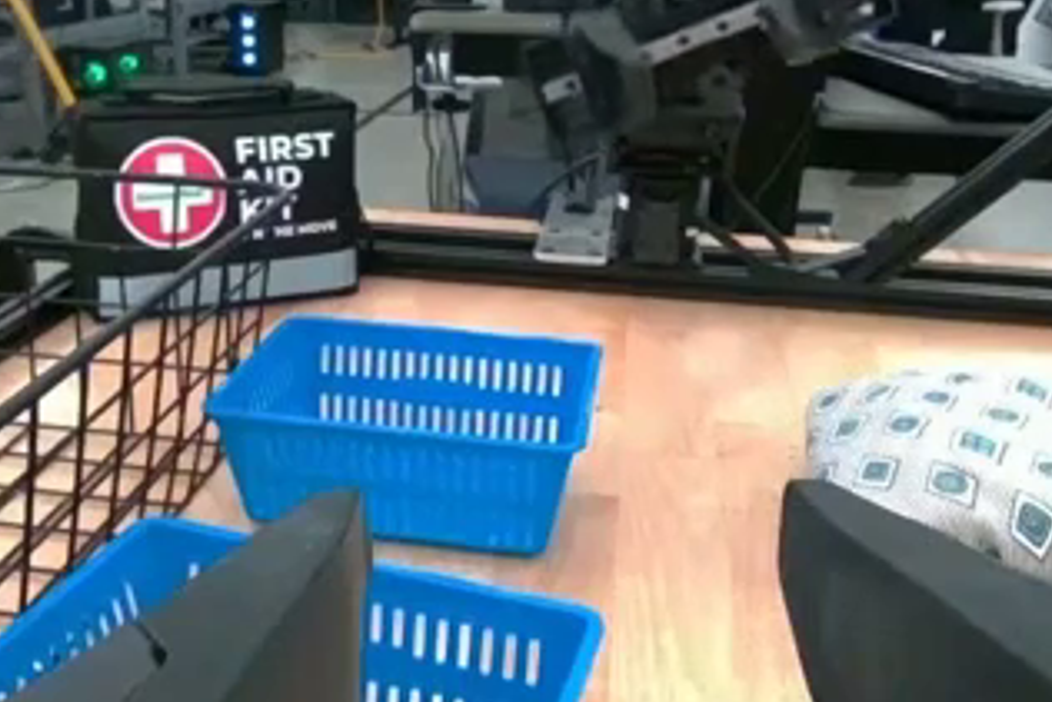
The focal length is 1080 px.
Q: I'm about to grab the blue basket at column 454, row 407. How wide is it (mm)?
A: 142 mm.
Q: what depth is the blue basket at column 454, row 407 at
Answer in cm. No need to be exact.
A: 51 cm.
